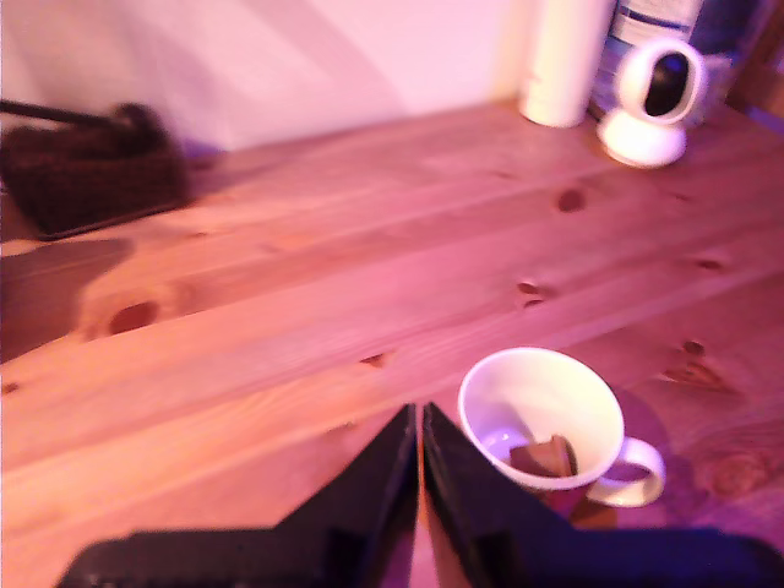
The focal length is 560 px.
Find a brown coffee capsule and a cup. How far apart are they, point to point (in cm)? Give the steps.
Brown coffee capsule: at (551, 458), depth: about 31.1 cm
Cup: at (527, 395), depth: about 32.4 cm
Gap in the image plane: about 3.5 cm
Depth gap = 32.4 - 31.1 = 1.3 cm
Total distance = sqrt(gap in the image plane^2 + depth gap^2) = sqrt(3.5^2 + 1.3^2) = 3.7 cm
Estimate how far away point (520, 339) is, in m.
0.422
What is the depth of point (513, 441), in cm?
34.0
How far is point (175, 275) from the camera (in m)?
0.471
